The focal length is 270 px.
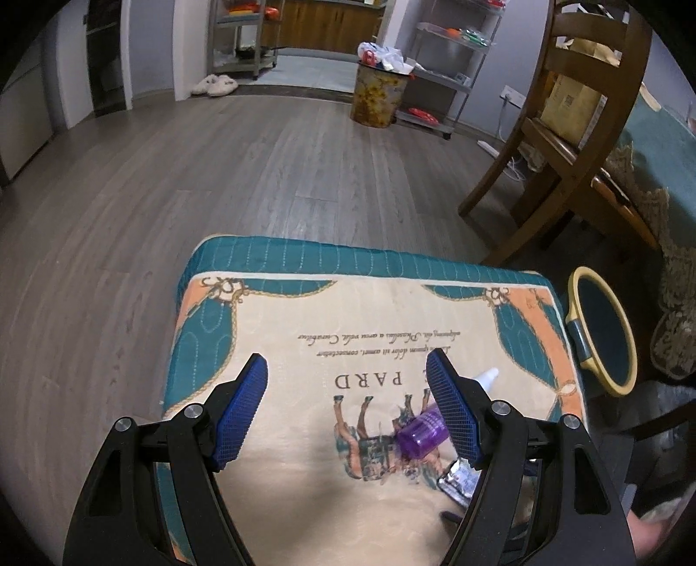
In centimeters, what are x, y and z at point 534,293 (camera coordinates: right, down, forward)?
(27.9, 0.8, 33.1)

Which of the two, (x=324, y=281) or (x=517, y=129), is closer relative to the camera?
(x=324, y=281)

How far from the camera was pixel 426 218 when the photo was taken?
2.454 ft

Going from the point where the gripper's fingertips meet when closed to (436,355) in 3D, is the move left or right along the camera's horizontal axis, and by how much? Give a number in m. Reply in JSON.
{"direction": "right", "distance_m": 0.038}

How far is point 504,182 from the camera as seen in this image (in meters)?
1.065

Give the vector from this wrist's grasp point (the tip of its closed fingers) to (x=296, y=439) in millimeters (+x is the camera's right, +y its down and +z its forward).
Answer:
(-42, 87, 57)

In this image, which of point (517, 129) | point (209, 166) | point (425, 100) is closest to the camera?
point (517, 129)

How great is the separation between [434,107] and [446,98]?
0.091 meters

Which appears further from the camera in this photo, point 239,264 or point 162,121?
point 162,121

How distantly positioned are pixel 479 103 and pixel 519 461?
1731mm

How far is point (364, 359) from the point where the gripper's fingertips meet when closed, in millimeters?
114

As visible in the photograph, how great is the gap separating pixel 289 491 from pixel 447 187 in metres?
0.980

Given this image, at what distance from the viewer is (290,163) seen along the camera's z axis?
774 millimetres

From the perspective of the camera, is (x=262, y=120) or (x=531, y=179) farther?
(x=262, y=120)

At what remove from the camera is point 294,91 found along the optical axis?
1.226 metres

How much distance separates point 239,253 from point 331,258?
0.100 meters

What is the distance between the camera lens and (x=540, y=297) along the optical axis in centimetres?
33.0

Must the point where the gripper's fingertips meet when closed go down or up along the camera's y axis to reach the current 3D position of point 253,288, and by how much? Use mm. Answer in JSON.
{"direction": "up", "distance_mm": 34}

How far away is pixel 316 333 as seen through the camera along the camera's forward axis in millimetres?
243

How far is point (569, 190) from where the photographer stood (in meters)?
0.332

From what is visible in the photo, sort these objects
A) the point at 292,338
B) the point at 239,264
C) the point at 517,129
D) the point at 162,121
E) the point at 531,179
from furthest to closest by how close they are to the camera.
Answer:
the point at 162,121 → the point at 531,179 → the point at 517,129 → the point at 239,264 → the point at 292,338

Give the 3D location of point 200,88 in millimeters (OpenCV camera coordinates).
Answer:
(-862, -1158, 1055)

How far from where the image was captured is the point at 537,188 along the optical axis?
0.741m

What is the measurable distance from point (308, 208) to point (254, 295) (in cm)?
47.2

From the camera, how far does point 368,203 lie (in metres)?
0.730

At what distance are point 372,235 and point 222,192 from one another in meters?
0.427

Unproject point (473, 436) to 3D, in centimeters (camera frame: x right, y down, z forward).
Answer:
(3.8, 4.5, 6.6)
